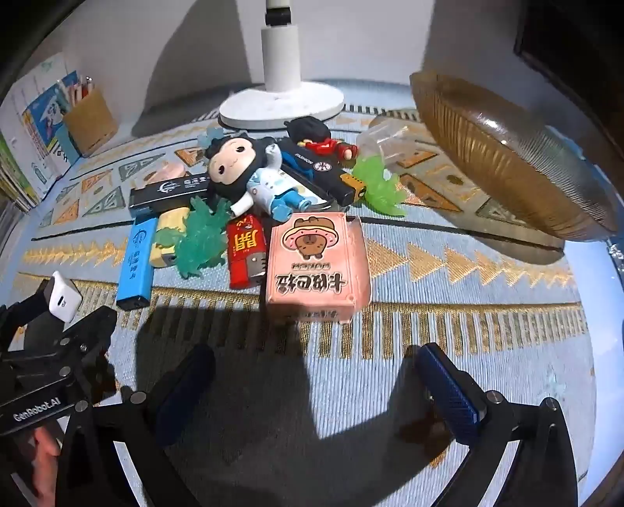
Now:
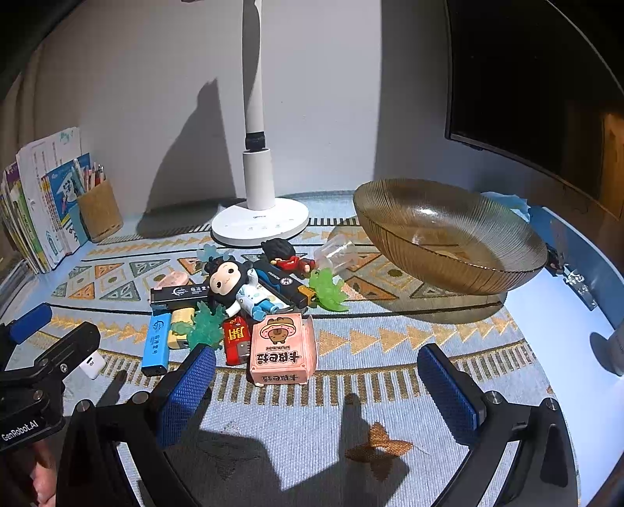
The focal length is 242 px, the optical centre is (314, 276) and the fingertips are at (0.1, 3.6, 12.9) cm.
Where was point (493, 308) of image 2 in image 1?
[556, 254]
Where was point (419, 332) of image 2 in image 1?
[488, 263]
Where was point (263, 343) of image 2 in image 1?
[287, 257]
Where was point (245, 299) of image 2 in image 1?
[261, 188]
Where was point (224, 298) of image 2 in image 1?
[228, 190]
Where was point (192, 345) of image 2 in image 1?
[182, 261]
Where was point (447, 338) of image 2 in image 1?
[516, 278]
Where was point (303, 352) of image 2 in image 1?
[350, 275]
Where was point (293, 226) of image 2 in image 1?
[325, 109]
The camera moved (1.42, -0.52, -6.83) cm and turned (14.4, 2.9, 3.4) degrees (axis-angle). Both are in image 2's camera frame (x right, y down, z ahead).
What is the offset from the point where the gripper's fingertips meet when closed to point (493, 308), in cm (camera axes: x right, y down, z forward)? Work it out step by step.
Same point in image 1: (556, 254)
Lens distortion: too large to triangulate
Depth by eye: about 21.8 cm
Right of the camera: about 20.4 cm
Down from the camera: about 3.7 cm
From the fingertips = (right, down, depth) - fingertips = (20.4, 3.7, 21.8) - (0.1, 3.6, 12.9) = (20.3, 0.1, 8.9) cm
If I closed now, would that point be between the fingertips? no
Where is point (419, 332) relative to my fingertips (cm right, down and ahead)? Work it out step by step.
Same point in image 1: (488, 263)
Lens distortion: too large to triangulate
Depth by eye: about 20.2 cm
Right of the camera: about 9.6 cm
Down from the camera: about 5.2 cm
From the fingertips = (right, down, depth) - fingertips = (9.6, 5.2, 20.2) - (0.1, 3.6, 12.9) = (9.5, 1.6, 7.3) cm
If I closed now, would that point be between the fingertips? no
